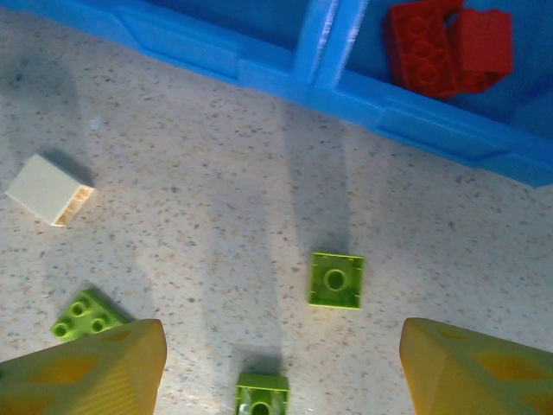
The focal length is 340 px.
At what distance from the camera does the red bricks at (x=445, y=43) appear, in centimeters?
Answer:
21 centimeters.
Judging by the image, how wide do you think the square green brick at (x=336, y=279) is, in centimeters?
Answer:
3 centimeters.
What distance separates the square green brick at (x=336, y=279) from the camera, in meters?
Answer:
0.21 meters.
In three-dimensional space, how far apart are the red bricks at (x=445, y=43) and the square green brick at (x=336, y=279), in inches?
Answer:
6 inches.
